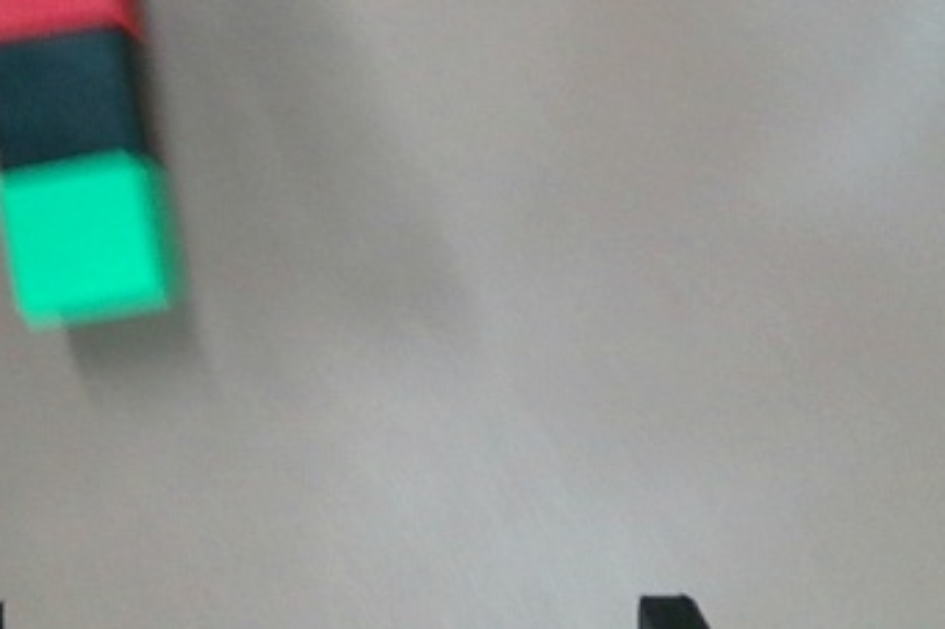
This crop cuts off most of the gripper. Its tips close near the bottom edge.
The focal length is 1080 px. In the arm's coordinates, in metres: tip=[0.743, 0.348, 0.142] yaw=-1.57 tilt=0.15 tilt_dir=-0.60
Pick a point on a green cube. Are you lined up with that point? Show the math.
Green cube: pixel (90, 223)
Going straight down, the gripper lands at: (311, 443)
Error right in the image ≈ -0.053 m
Error up in the image ≈ 0.061 m
Image right, in the arm's axes = (cos(yaw), sin(yaw)) = (cos(-1.57), sin(-1.57)) = (0.001, -1.000)
Image up, in the arm's axes = (-sin(yaw), cos(yaw)) = (1.000, 0.001)
Move = error right × image right + error up × image up = -0.053 × (0.001, -1.000) + 0.061 × (1.000, 0.001) = (0.061, 0.053) m
New position = tip + move = (0.743, 0.348) + (0.061, 0.053) = (0.804, 0.401) m
Distance to move = √(0.061² + 0.053²) = 0.081 m
Lined up (within 0.02 m)? 0.081 ≥ 0.02, so no
